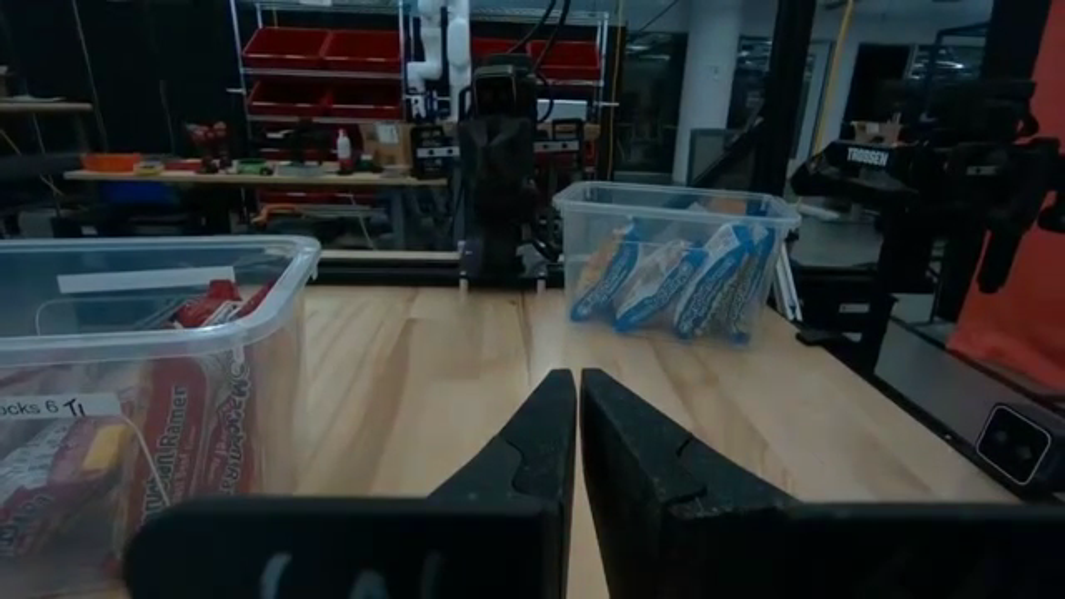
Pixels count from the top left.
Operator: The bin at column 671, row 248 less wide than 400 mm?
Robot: yes
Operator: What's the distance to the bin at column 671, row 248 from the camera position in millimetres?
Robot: 589 mm
